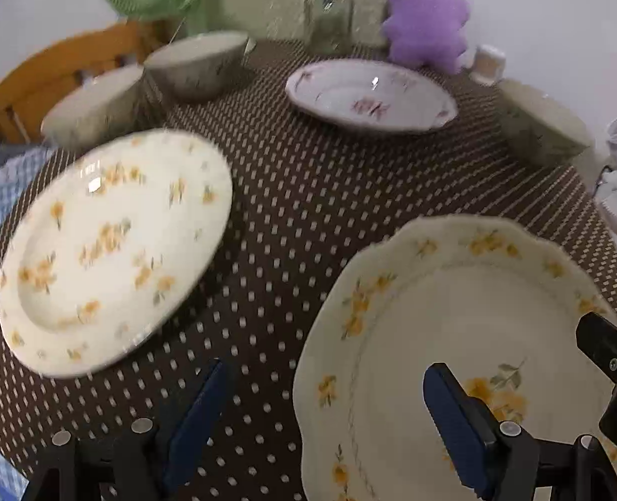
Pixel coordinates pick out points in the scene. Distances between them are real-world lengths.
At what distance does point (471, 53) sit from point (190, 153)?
56.0cm

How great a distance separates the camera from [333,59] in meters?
0.417

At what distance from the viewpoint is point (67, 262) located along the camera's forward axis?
18.4cm

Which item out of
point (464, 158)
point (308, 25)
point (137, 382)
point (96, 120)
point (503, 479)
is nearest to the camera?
point (503, 479)

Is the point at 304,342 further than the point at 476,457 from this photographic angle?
Yes

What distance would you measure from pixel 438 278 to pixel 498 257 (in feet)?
0.152

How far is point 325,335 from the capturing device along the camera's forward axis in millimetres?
132

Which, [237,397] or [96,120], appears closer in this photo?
[237,397]

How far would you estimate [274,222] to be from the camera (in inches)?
8.47

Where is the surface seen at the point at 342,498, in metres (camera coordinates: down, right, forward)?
(0.101, 0.013, 0.095)

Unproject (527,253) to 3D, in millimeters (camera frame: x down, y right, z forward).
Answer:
(-2, 139, 160)

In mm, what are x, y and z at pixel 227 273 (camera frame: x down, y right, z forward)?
(14, -52, 191)

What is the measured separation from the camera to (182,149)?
8.42 inches

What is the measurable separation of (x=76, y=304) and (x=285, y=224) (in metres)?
0.158

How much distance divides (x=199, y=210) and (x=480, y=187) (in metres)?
0.234

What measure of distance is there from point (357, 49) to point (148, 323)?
0.532 metres

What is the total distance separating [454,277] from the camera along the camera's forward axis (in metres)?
0.167

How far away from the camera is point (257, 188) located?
23.6 cm

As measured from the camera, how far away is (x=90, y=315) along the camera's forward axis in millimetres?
154

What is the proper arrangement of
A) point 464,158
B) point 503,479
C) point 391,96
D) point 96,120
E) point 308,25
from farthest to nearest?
1. point 308,25
2. point 391,96
3. point 464,158
4. point 96,120
5. point 503,479

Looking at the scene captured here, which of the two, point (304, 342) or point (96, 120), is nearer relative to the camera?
point (304, 342)

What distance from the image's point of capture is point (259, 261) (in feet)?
0.644

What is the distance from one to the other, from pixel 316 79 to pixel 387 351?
0.978 feet
